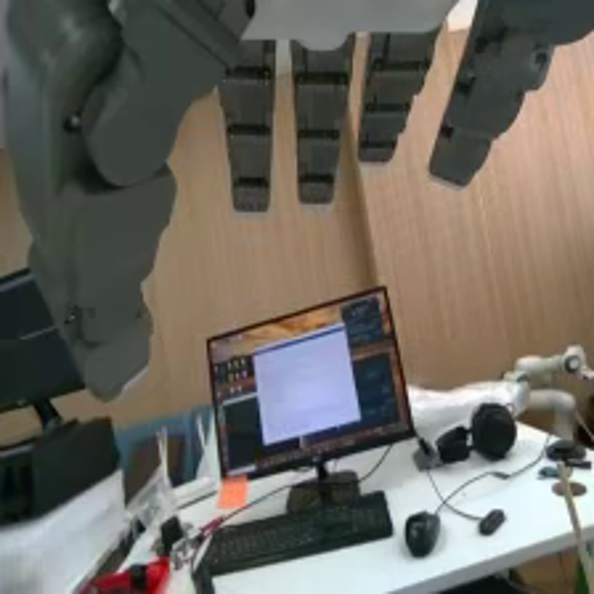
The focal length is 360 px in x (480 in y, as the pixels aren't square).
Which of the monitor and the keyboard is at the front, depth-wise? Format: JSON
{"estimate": "keyboard"}
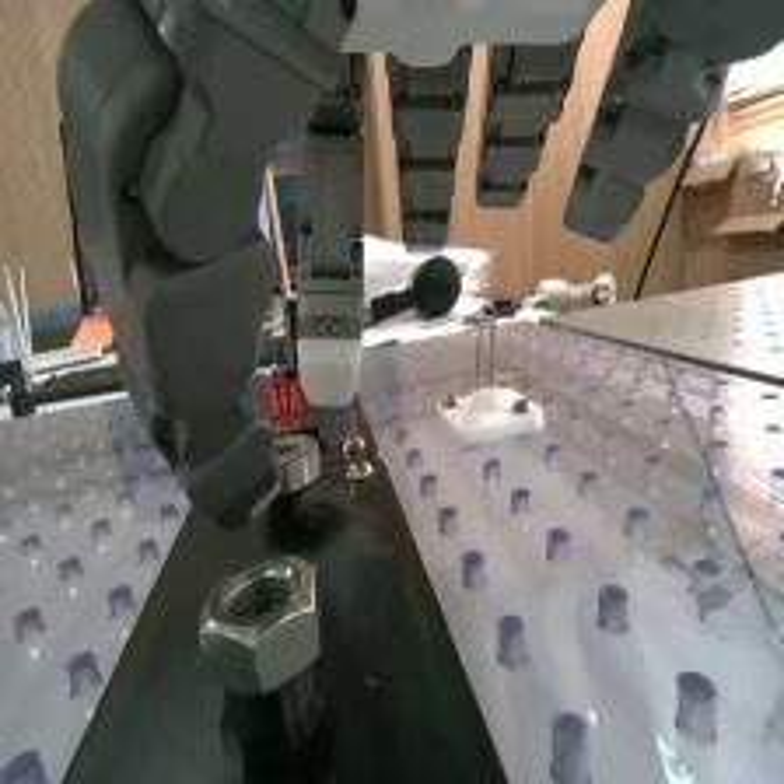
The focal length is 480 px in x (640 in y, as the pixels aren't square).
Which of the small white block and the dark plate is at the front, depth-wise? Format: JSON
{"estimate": "dark plate"}
